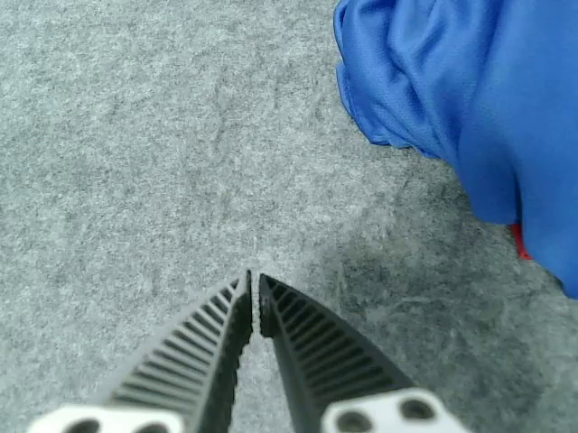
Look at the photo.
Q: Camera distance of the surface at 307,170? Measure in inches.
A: Around 7.4 in.
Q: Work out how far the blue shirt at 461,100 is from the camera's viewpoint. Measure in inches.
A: Around 5.2 in.
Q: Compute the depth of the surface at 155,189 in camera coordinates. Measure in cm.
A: Around 19.8 cm.
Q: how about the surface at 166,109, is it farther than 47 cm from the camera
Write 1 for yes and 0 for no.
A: 0
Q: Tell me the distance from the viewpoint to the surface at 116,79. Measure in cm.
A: Around 22.1 cm.
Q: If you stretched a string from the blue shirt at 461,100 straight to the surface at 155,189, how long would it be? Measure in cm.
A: Around 13.9 cm.
